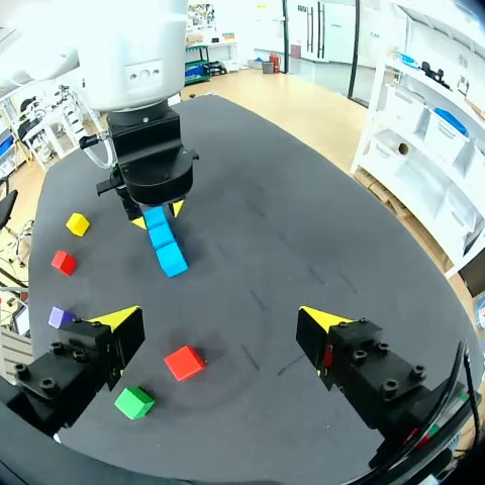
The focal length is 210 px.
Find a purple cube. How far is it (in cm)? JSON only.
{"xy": [61, 317], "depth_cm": 21.7}
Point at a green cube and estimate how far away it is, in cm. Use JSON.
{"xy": [134, 403], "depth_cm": 15.9}
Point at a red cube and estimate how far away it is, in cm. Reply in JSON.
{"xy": [184, 363], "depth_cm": 19.0}
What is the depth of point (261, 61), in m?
3.25
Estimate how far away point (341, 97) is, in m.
2.50
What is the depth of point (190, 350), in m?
0.20
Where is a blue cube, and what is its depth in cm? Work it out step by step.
Position in the image: (171, 258)
Edge pixels: (165, 247), (178, 273)
Size in the image = √((178 - 165)² + (273 - 247)²) = 29 px
Physical size ≈ 3.8 cm
Depth = focal length · physical size / size in the image = 210 · 3.8 / 29 = 27.5 cm
